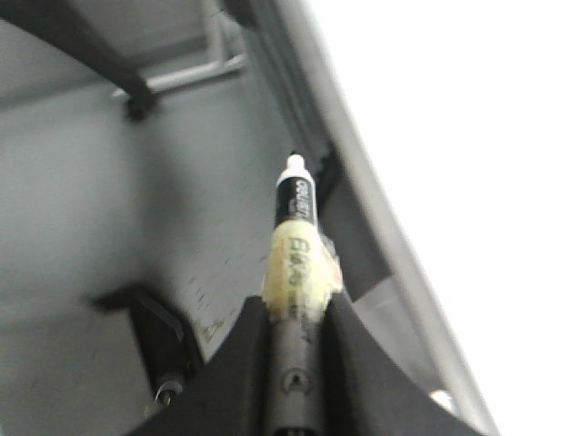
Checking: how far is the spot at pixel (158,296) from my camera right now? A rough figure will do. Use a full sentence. The estimated depth of the spot at pixel (158,296) from the camera is 110 centimetres.
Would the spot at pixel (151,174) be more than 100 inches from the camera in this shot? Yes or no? no
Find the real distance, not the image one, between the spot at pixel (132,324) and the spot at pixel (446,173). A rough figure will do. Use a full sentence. The actual distance between the spot at pixel (132,324) and the spot at pixel (446,173) is close to 81 centimetres.
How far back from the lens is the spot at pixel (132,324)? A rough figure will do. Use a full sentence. The distance from the camera to the spot at pixel (132,324) is 92 centimetres.
